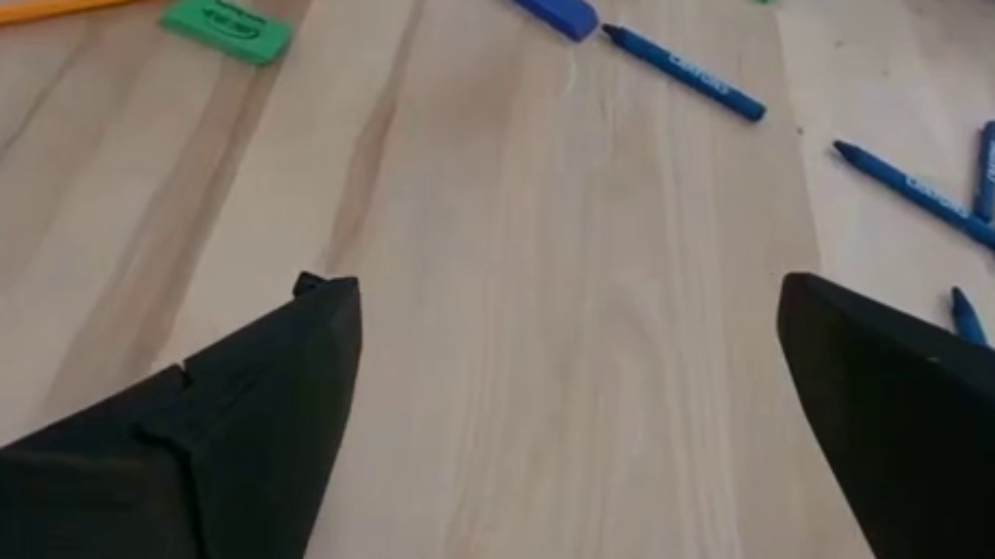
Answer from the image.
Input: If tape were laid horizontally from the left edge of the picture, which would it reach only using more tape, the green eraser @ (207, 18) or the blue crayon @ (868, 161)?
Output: The blue crayon
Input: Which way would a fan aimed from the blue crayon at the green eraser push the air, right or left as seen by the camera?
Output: Left
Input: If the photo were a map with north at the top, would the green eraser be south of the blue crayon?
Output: No
